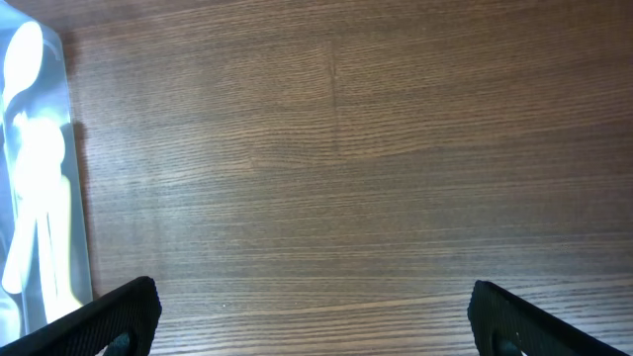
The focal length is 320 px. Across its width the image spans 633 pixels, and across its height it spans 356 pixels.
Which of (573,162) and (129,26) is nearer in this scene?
(573,162)

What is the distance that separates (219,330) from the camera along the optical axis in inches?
10.86

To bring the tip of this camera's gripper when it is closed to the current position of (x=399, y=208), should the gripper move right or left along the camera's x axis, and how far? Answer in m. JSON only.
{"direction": "right", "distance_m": 0.070}

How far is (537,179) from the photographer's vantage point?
252mm

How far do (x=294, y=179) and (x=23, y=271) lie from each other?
0.256 meters

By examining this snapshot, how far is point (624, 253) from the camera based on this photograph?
0.809 feet

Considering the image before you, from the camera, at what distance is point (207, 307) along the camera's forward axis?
0.908 feet

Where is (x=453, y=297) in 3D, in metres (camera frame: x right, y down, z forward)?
(0.113, 0.097, 0.258)

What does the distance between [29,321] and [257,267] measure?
21.5 centimetres

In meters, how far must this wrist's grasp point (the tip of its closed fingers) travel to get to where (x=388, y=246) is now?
0.180

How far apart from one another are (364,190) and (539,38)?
18.4cm

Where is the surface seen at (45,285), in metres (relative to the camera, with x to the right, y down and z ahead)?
(-0.237, 0.096, 0.281)

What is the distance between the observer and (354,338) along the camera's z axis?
26.5 cm

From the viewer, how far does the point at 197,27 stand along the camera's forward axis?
27.8cm

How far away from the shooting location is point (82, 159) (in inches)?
11.30

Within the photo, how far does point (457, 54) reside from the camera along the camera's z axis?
0.847 feet

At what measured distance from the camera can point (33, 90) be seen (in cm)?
28.0

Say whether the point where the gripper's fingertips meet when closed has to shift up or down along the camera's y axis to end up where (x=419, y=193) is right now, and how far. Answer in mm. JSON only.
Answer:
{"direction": "up", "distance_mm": 21}

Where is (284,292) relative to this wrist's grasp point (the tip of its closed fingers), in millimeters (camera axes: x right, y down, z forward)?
(-25, 63, 176)

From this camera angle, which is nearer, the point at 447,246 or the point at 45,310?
the point at 447,246

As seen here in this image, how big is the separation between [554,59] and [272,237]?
10.58 inches

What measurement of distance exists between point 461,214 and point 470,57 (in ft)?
0.415

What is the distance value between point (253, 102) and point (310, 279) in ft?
0.515

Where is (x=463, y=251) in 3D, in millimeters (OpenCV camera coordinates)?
(121, 60, 257)
